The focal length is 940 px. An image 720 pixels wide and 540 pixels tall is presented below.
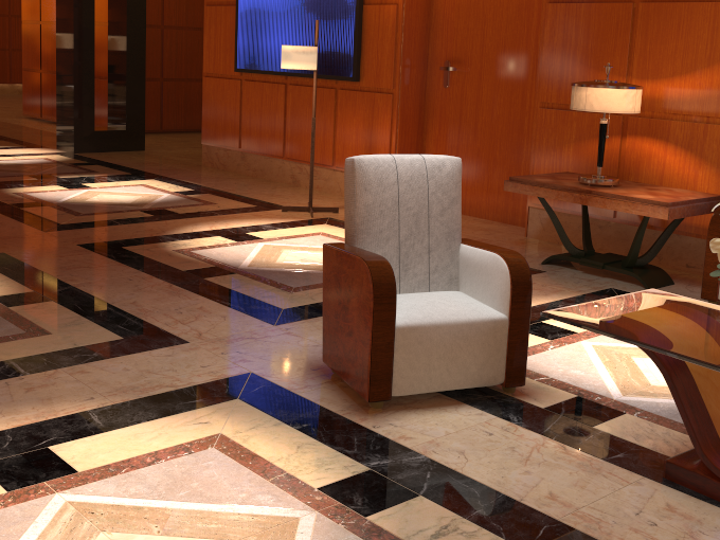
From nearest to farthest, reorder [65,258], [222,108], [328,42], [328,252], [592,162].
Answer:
1. [328,252]
2. [65,258]
3. [592,162]
4. [328,42]
5. [222,108]

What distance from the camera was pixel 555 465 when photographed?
338cm

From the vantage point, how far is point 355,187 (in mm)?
4050

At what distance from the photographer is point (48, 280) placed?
18.2ft

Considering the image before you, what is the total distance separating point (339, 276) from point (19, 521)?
1630mm

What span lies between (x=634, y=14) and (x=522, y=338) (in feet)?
11.6

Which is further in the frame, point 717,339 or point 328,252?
point 328,252

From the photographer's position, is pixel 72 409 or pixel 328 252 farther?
pixel 328 252

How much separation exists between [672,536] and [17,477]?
2075 millimetres

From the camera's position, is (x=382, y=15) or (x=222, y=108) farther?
(x=222, y=108)

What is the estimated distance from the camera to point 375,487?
3145 mm

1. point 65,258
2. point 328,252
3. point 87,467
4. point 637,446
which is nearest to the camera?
point 87,467

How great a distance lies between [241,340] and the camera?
460cm

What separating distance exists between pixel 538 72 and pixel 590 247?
1.56 metres

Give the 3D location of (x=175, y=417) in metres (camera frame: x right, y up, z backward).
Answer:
(-0.71, -0.56, -3.63)

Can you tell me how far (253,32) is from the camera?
9.78m

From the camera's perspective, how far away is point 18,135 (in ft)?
43.9

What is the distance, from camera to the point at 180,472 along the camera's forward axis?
125 inches

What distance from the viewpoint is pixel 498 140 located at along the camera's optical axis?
317 inches

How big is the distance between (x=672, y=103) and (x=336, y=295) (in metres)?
3.52

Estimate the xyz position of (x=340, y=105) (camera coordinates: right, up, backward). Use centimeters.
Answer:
(-19, 159, -898)

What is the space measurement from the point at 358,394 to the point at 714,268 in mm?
2687

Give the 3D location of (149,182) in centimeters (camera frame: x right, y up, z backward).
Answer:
(-213, 89, -948)
